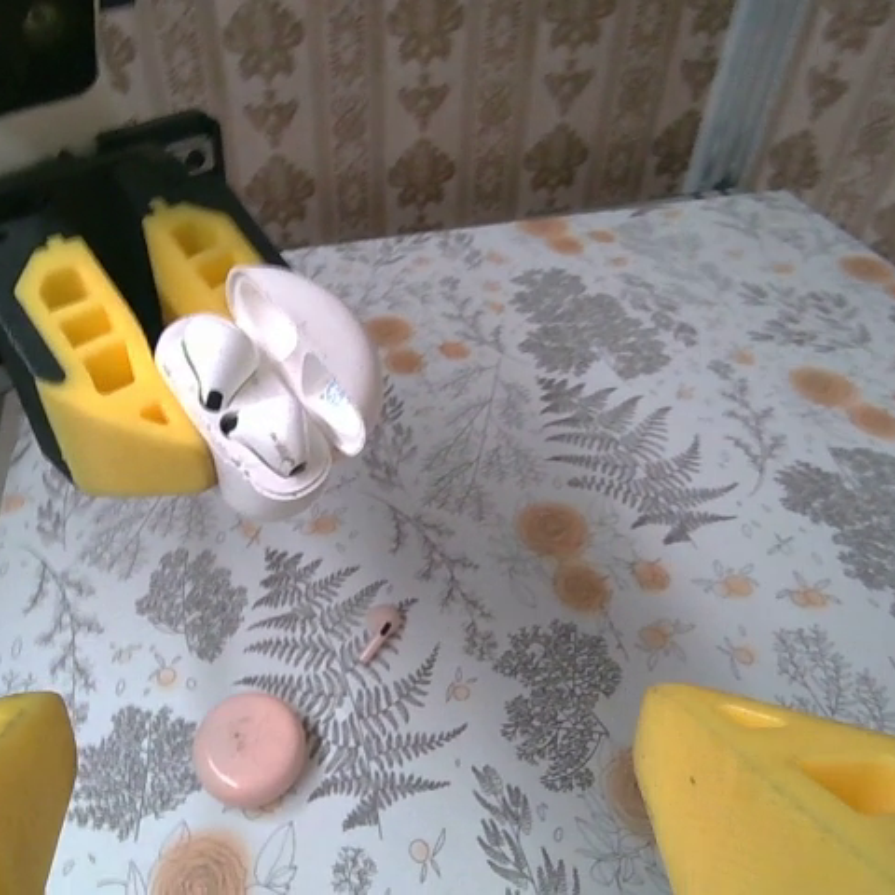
- Depth to the floral-printed table near (715,468), please. Answer in mm. No need to be exact.
- About 443 mm.
- Give me the width of the small round salmon-pink disc near (252,752), please. Answer in mm. No need to be exact.
- About 48 mm.
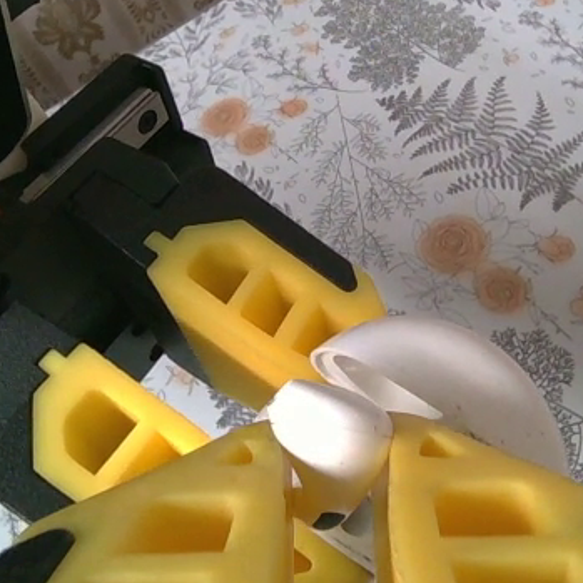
- Depth to the white earbud near (329,426), please. Answer in mm. No need to be exact.
- About 77 mm.
- Give me the width of the white earbud near (329,426), please. Answer in mm. No need to be exact.
- About 13 mm.
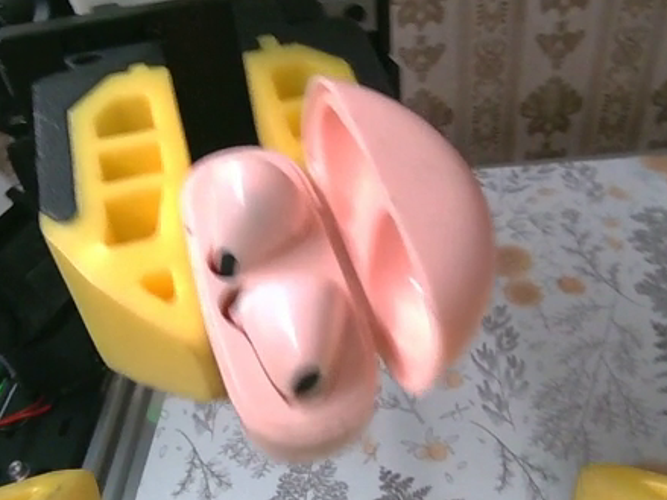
- Depth to the paler hinged lid near (409,248), please. Answer in mm. No need to be exact.
- About 68 mm.
- Give me the width of the paler hinged lid near (409,248), please. Answer in mm. No need to be exact.
- About 20 mm.
